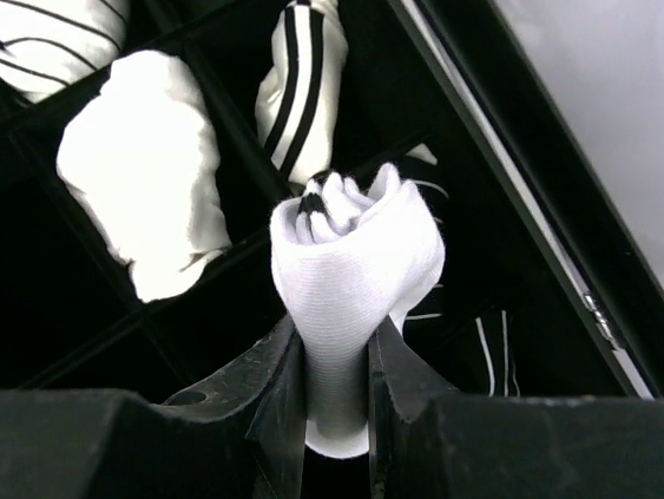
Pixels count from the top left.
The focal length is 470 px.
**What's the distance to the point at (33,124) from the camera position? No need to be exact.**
18 centimeters

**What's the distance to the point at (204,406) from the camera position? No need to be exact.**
7 centimeters

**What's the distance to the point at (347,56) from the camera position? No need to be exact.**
23 centimeters

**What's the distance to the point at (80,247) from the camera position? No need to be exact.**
20 centimeters

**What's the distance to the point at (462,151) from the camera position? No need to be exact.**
21 centimeters

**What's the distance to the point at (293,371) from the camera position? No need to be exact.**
10 centimeters

